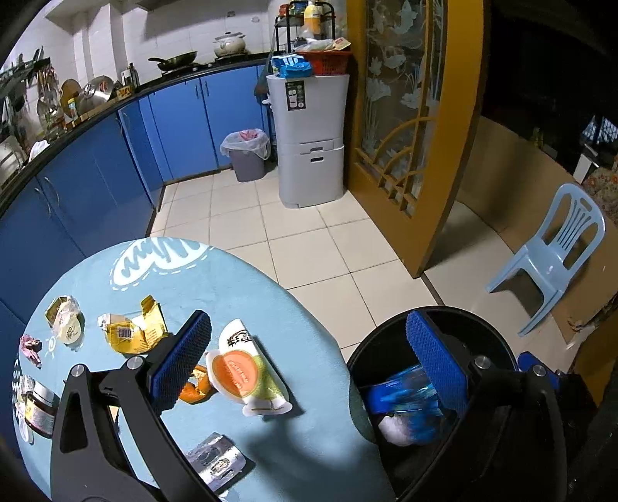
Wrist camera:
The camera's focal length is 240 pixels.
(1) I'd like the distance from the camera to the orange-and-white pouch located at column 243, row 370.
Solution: The distance between the lens and the orange-and-white pouch located at column 243, row 370 is 15.1 cm.
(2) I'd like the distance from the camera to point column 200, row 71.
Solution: The distance between the lens and point column 200, row 71 is 109.3 cm.
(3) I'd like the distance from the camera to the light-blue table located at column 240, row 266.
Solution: The distance between the lens and the light-blue table located at column 240, row 266 is 26.0 cm.
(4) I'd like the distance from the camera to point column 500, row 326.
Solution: The distance between the lens and point column 500, row 326 is 70.3 cm.
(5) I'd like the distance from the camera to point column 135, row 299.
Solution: The distance between the lens and point column 135, row 299 is 22.5 cm.
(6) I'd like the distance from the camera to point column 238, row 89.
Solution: The distance between the lens and point column 238, row 89 is 123.7 cm.
